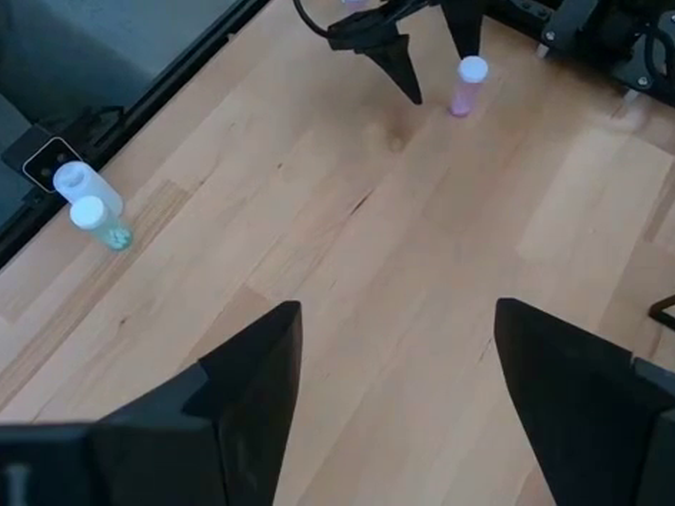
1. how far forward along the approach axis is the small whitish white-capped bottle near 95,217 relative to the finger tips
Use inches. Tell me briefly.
10.0 in ahead.
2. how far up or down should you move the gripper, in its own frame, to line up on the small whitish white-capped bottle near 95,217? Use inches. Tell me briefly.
Move 2.1 in down.
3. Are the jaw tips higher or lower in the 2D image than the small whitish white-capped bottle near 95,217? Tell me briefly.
In the 2D image, the jaw tips appear lower than the small whitish white-capped bottle near 95,217.
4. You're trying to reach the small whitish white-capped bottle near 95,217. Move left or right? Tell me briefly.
Should be left.
